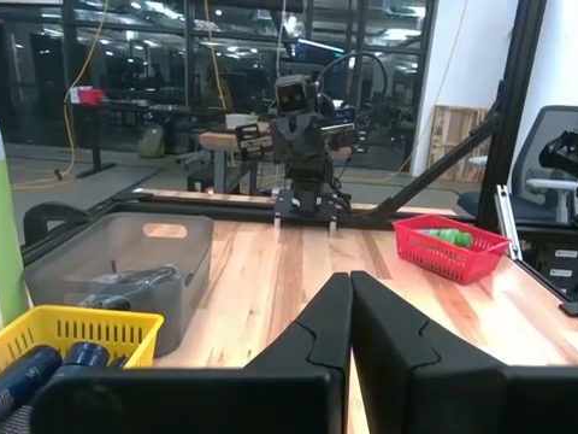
- the spot at <393, 27> depth from viewpoint: 4.1 meters
- farther object (the spot at <357, 22> | the spot at <506, 174>): The spot at <357, 22>
- deeper object, the spot at <558, 35> vs the spot at <41, 121>: The spot at <41, 121>
- closer to viewer the spot at <452, 301> vs the spot at <17, 280>: The spot at <17, 280>
- the spot at <17, 280> to the spot at <452, 301> dist: 0.5 meters
